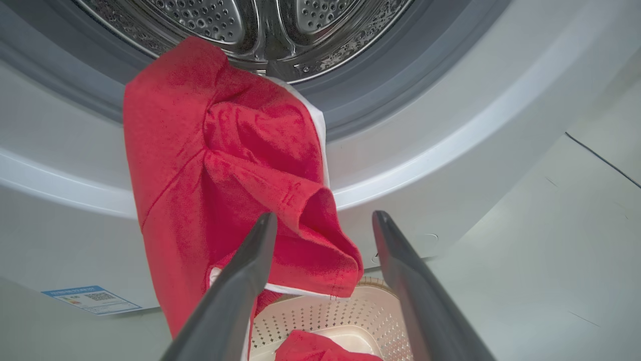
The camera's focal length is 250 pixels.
Operator: Is it the point at (151, 347) or the point at (511, 103) that's farther from the camera?
Robot: I'd go with the point at (151, 347).
Operator: For this photo, is the point at (407, 167) or the point at (132, 169) closer to the camera?
Robot: the point at (132, 169)
Operator: Depth estimate for the point at (246, 194), please.
Robot: It's about 16.3cm away.
Operator: Find the distance between the point at (405, 154) and the camera.
Robot: That's 22.8cm.
Operator: what's the real distance the point at (407, 167) to the point at (132, 169)
Robot: I get 21.4cm.
